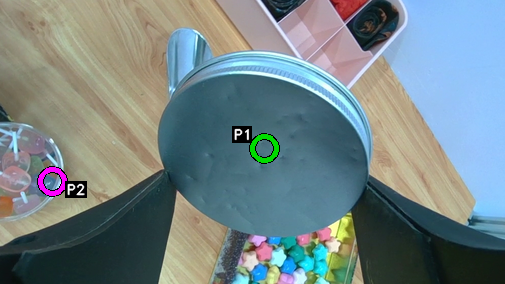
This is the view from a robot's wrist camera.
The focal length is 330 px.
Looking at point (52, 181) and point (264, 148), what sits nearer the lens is point (264, 148).
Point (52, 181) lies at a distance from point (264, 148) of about 10 inches.
